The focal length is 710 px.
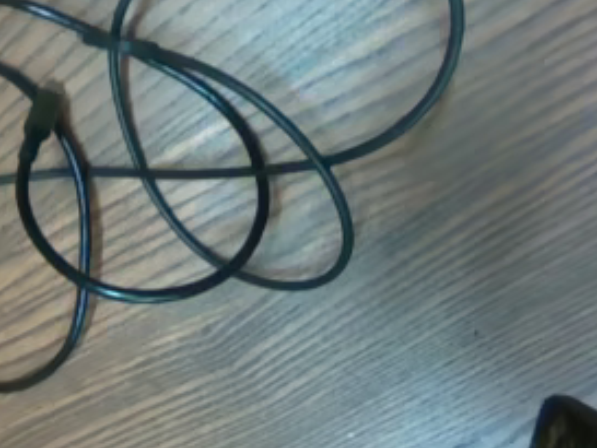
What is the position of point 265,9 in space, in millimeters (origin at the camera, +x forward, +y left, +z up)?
(276, 13, 85)

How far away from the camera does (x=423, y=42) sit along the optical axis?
27.4 centimetres

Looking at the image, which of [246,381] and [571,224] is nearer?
[571,224]

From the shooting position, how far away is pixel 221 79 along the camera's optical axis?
26.7cm

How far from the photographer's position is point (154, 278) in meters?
0.303

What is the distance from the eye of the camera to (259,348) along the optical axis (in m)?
0.305

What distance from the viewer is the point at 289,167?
0.287 m

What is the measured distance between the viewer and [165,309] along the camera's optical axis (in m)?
0.306

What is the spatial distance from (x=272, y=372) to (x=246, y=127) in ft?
0.341

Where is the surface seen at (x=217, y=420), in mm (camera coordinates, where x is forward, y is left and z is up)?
(314, 36, -85)

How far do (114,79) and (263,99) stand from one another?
0.207 feet

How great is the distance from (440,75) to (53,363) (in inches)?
8.10

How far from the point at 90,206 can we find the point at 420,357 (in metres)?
0.150

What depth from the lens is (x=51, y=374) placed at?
1.036ft

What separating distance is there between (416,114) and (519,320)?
0.089 metres

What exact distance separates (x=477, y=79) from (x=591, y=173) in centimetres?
5.3

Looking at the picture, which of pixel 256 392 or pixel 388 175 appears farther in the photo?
pixel 256 392

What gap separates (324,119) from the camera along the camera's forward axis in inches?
11.13

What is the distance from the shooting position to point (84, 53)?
0.286 metres

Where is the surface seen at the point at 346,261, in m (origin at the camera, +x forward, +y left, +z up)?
(0.292, -0.018, -0.014)
